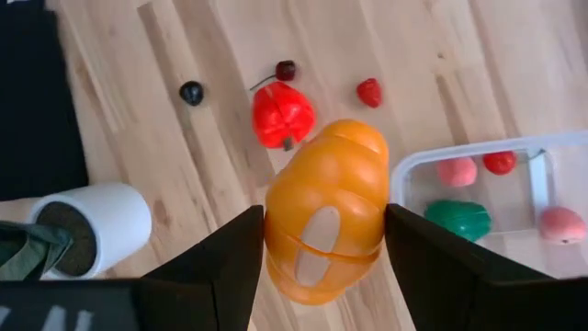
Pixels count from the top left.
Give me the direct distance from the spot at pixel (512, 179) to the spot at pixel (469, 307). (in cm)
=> About 27.0 centimeters.
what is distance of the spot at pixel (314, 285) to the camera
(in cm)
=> About 9.9 centimeters.
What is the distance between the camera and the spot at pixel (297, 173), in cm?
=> About 9.7 centimeters.
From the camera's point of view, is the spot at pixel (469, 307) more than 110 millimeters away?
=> No.
